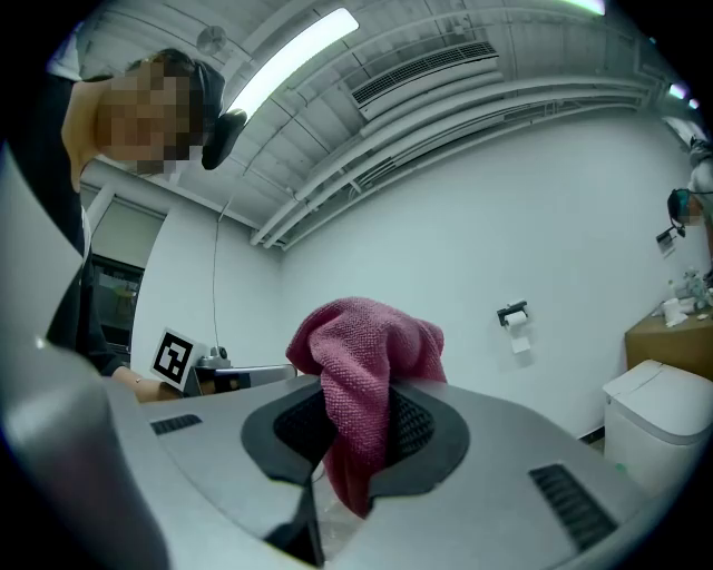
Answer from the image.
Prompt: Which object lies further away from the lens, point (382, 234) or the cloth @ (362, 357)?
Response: point (382, 234)

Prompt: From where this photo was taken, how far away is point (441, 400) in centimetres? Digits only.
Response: 6.2

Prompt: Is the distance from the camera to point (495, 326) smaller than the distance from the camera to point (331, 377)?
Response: no

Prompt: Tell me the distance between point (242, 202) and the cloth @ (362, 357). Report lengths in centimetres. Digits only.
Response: 240.8

